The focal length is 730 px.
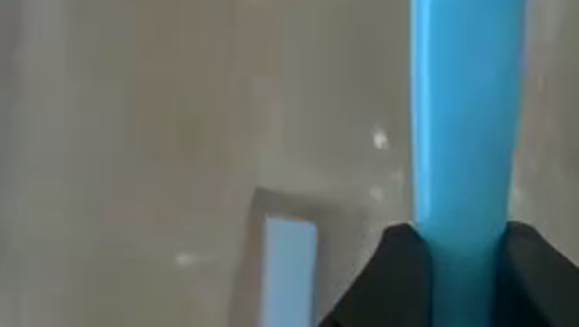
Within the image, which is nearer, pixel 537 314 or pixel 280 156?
pixel 537 314

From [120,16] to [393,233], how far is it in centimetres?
6.2

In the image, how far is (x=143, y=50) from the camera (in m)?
0.131

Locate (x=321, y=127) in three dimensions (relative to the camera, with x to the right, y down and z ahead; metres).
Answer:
(0.006, -0.007, 0.133)

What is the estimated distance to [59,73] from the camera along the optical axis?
0.442 ft

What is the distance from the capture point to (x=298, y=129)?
133mm

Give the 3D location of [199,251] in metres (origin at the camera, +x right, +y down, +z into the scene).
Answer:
(-0.017, 0.017, 0.145)

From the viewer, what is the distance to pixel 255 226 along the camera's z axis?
142mm

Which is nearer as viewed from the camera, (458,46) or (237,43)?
(458,46)

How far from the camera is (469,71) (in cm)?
9.2

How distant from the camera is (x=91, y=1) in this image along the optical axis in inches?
5.09

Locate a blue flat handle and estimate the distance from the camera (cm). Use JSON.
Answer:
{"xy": [469, 55], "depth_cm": 9.2}

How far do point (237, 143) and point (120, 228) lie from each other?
2.9cm

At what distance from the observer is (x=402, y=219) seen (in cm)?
13.8

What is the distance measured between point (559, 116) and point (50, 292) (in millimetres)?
104

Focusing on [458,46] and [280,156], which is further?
[280,156]

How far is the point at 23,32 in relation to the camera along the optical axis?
0.133 m
